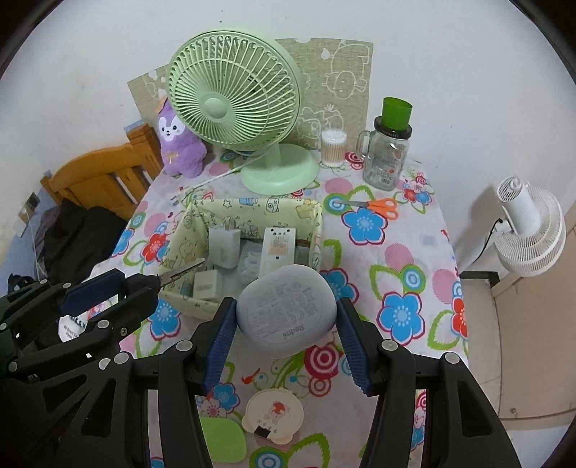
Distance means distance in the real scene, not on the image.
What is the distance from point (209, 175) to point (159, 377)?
517 mm

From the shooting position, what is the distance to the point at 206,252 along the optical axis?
1.167 feet

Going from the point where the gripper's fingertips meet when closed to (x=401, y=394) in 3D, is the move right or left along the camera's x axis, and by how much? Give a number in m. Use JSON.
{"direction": "right", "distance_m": 0.034}

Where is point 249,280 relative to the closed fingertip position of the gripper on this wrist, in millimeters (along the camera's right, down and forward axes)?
(-54, 13, 183)

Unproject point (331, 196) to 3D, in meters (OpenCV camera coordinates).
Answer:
(0.089, -0.098, 0.423)

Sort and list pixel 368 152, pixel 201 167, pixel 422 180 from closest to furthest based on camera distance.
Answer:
1. pixel 368 152
2. pixel 422 180
3. pixel 201 167

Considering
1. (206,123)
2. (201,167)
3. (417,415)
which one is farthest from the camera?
(201,167)

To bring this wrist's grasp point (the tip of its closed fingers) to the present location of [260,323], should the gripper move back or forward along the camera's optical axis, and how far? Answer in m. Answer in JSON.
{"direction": "back", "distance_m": 0.024}

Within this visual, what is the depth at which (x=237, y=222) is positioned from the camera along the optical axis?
0.329 metres

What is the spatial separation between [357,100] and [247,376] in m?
0.558

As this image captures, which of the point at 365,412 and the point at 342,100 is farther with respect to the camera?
the point at 342,100

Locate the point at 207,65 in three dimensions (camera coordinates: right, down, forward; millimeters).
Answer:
(-99, -226, 195)

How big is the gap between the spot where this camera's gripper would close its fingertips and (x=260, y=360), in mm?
190

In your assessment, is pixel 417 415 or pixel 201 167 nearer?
pixel 417 415

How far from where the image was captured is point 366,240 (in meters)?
0.361

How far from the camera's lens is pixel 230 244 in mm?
314

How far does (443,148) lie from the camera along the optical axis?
435 mm

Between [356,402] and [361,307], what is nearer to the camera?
[356,402]

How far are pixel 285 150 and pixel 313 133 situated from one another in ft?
0.284

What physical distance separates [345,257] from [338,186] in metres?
0.168

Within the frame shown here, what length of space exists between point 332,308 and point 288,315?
0.022m

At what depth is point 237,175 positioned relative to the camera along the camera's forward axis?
0.490m

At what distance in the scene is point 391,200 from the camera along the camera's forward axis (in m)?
0.405

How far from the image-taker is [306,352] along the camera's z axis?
0.895 feet

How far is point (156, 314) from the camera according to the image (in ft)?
1.044

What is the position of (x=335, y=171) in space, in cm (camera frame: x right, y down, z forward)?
(10.9, -16.5, 46.4)

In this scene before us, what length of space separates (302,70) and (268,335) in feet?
1.589
